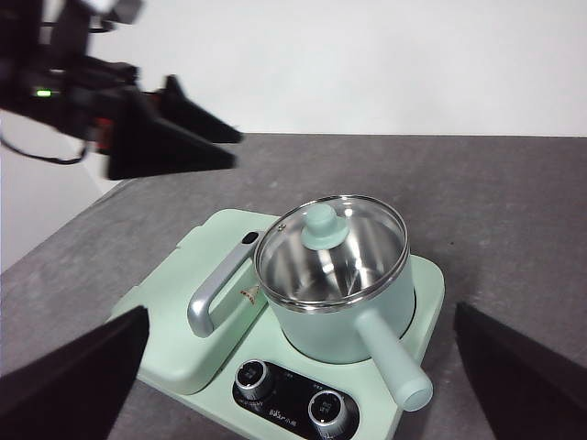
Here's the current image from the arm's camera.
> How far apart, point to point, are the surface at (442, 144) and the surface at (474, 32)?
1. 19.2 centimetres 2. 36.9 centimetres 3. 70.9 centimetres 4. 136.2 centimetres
1
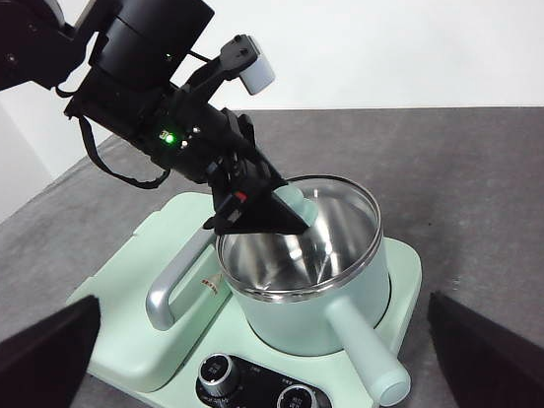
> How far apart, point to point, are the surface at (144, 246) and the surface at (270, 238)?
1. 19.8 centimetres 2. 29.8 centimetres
1
